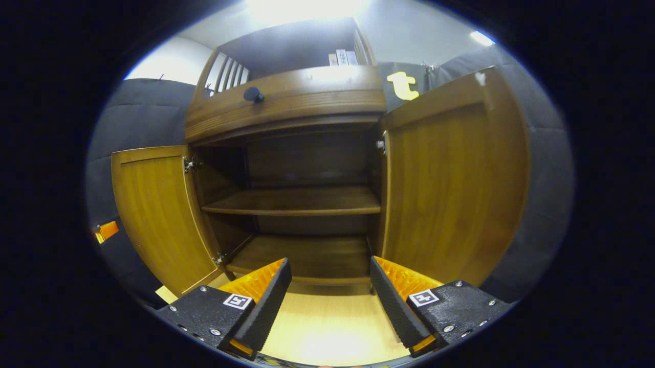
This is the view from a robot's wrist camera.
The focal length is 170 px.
Q1. For this image, determine the depth of the point at (425, 229).
[1] 18.5 cm
[2] 32.0 cm
A1. [1]

Q2. I need to know: is the point at (224, 186) nearer the camera than the point at (366, 82) is?
[1] No
[2] Yes
A2. [1]

Q3. Am I right that the point at (203, 192) is closer to the camera than the point at (210, 119), or not?
[1] Yes
[2] No
A3. [2]

